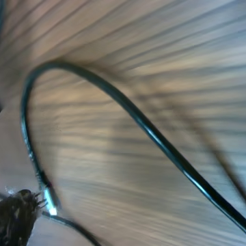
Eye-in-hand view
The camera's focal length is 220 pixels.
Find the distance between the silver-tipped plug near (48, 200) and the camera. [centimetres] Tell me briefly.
The distance between the lens and the silver-tipped plug near (48, 200) is 22.6 centimeters.

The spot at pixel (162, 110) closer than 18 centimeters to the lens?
yes

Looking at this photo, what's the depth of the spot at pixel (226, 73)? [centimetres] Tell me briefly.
The spot at pixel (226, 73) lies at roughly 7.9 centimeters from the camera.

